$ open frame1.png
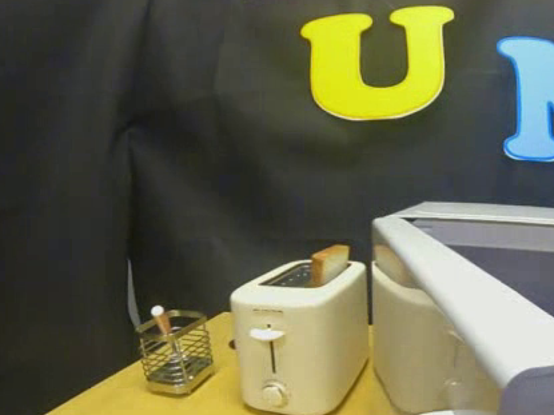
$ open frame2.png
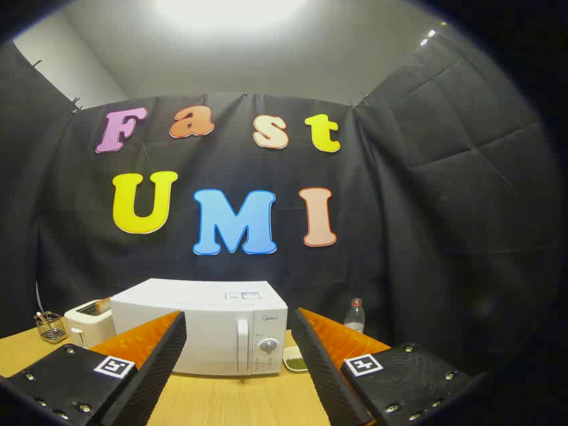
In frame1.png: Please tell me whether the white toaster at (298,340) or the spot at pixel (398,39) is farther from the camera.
The spot at pixel (398,39), I'd say.

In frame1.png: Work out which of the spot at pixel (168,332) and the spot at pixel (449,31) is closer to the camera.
The spot at pixel (168,332) is in front.

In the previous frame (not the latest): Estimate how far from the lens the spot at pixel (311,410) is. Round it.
Roughly 43 cm.

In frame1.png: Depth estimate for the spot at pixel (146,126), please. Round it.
Roughly 102 cm from the viewpoint.

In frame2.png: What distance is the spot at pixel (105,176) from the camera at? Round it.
It's roughly 76 cm from the lens.

